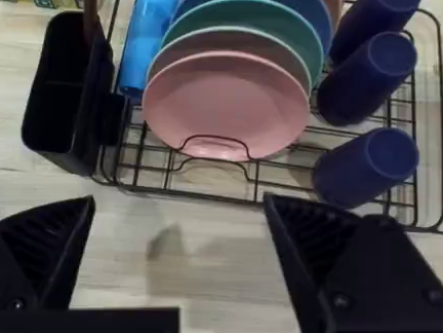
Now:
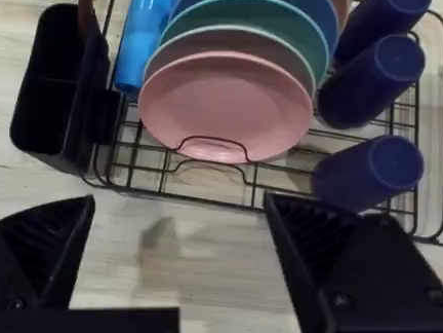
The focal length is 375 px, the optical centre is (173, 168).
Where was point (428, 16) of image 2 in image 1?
[420, 16]
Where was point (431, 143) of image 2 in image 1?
[428, 138]
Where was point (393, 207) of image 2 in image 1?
[393, 200]
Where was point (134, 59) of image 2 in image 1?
[137, 62]
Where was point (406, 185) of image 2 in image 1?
[403, 175]
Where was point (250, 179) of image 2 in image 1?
[252, 176]
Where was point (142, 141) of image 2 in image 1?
[146, 142]
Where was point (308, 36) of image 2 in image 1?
[302, 35]
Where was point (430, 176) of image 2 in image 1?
[428, 170]
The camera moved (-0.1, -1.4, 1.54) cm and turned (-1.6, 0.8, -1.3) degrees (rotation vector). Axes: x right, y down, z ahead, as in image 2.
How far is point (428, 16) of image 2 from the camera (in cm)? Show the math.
Same point in image 1: (420, 16)
Lens distortion: small
With the camera's turn undone = (420, 16) rotated by (1.6, -0.8, 1.3) degrees = (419, 11)
Parallax in x = 419 - 428 = -9 px, too small to triangulate
Estimated depth ~ 51.7 cm
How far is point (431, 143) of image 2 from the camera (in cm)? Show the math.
Same point in image 1: (428, 138)
Lens distortion: small
With the camera's turn undone = (428, 138) rotated by (1.6, -0.8, 1.3) degrees = (422, 133)
Parallax in y = 133 - 143 = -10 px
Pixels from centre = 133 - 168 = -35 px
Depth = (focal length * move down - pixels from centre * move ahead) / parallax = (375 * (-1.4) - (-35) * 1.54) / (-10) = (-525 - (-53.9)) / (-10) = -471.1 / (-10) = 47.1 cm
